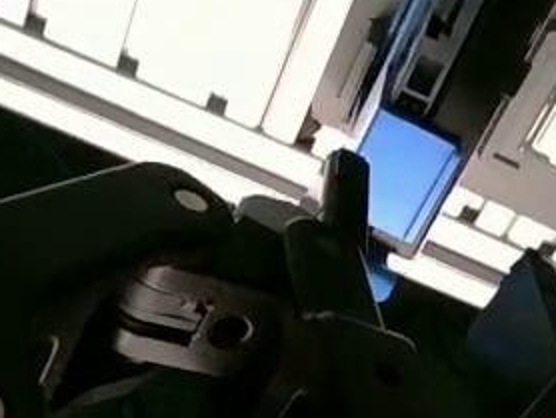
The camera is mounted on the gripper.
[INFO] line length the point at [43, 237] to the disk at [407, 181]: 4 in
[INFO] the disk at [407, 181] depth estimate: 7 in
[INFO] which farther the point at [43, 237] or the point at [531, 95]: The point at [531, 95]
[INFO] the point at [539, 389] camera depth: 5 in
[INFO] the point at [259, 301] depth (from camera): 4 in
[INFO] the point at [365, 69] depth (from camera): 12 in
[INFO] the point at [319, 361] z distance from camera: 4 in
